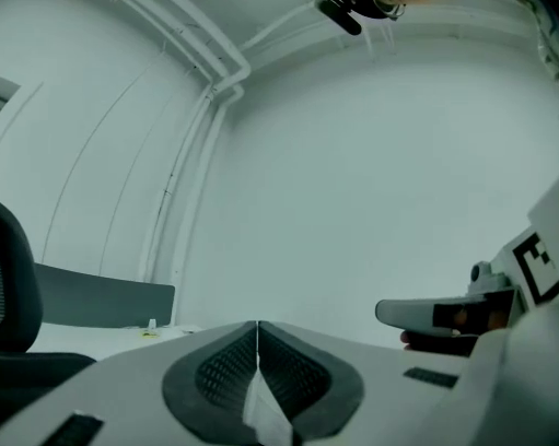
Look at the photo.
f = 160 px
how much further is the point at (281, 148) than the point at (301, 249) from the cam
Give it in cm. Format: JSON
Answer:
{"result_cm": 33.8}
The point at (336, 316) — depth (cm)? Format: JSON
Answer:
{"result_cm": 64.6}
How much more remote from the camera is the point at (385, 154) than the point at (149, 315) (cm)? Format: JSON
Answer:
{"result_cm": 18.7}
